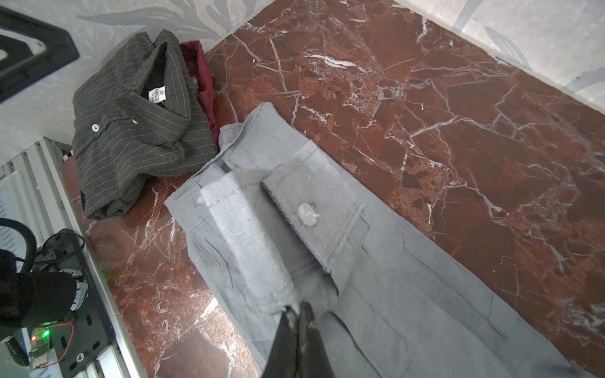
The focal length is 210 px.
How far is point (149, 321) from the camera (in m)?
0.300
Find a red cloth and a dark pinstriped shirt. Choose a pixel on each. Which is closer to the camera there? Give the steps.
Red cloth: pixel (192, 50), depth ≈ 41.4 cm
Dark pinstriped shirt: pixel (137, 138), depth ≈ 31.3 cm
Comparison: 31.3 < 41.4
Closer: dark pinstriped shirt
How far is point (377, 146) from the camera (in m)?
0.339
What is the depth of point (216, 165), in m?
0.320
